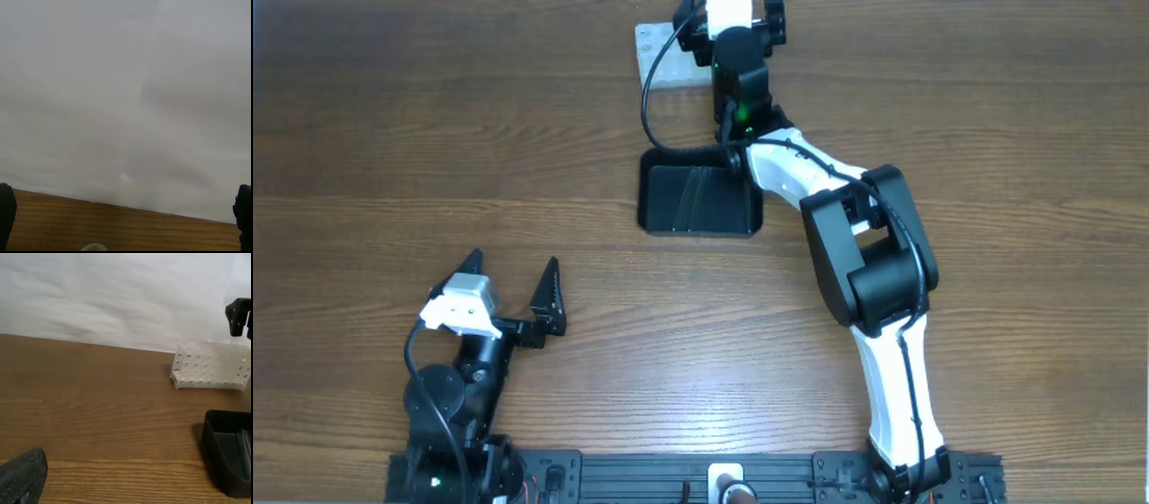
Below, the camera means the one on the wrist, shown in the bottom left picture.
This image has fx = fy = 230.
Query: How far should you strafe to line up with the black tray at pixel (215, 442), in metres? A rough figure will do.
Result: right 0.08 metres
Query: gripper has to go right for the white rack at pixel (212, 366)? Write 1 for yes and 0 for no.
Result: 1
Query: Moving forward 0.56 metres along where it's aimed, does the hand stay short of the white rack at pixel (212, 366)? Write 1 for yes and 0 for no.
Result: 0
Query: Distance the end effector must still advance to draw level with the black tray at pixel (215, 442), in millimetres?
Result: 182 millimetres
